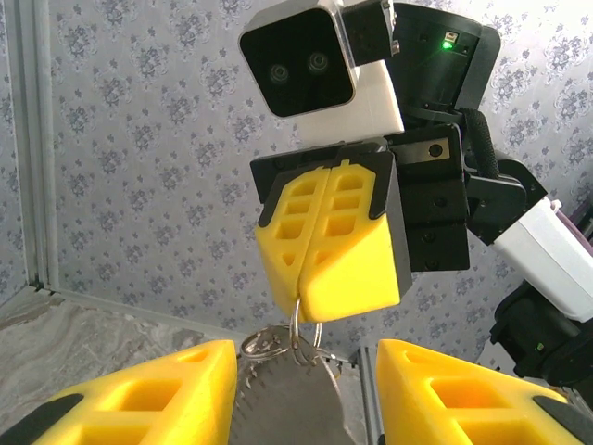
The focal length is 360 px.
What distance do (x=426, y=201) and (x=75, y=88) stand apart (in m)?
0.671

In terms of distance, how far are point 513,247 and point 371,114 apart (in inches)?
8.13

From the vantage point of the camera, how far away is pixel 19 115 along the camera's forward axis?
0.611 metres

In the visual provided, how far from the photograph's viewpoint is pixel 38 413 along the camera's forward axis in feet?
0.195

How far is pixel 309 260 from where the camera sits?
117 mm

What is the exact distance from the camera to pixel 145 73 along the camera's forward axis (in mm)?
606

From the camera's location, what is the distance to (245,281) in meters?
0.793

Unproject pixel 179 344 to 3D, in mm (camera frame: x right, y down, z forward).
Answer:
(-242, 241, 719)

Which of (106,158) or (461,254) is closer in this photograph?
(461,254)

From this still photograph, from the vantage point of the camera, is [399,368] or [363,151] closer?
[399,368]

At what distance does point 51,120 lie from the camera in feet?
2.110

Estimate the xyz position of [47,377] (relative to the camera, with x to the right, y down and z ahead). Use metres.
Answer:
(-0.417, 0.254, 0.591)

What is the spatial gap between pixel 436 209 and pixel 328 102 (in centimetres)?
7.0

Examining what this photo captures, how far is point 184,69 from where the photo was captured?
601 mm

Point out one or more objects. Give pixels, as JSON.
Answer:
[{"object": "keyring", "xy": [298, 326]}]

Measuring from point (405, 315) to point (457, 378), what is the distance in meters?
0.790

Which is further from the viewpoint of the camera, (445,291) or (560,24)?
(445,291)

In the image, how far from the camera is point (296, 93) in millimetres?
162
